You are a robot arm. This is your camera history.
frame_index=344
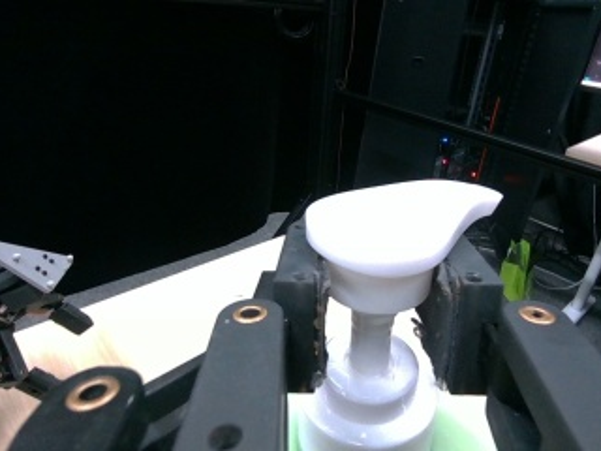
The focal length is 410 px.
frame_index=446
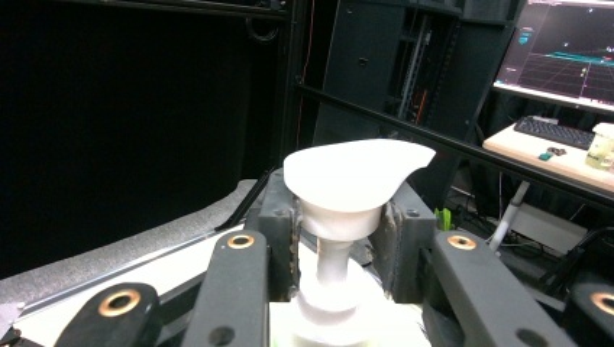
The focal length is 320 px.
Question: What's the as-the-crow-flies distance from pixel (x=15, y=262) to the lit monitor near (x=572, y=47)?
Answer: 2.10 m.

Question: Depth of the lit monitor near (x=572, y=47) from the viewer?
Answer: 1.14 m.

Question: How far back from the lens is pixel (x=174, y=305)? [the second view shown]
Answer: 0.07 m.

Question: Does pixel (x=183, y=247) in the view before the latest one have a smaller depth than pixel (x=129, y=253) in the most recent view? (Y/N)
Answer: N.

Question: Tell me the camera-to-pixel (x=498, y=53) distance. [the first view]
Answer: 1.80 m.

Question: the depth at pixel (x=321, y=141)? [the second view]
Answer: 1.76 m.

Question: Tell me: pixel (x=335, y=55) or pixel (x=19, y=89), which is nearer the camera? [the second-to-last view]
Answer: Pixel (x=19, y=89).

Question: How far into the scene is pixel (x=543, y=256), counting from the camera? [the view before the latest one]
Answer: 1.95 m.

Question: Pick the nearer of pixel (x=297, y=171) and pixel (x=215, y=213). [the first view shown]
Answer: Pixel (x=215, y=213).

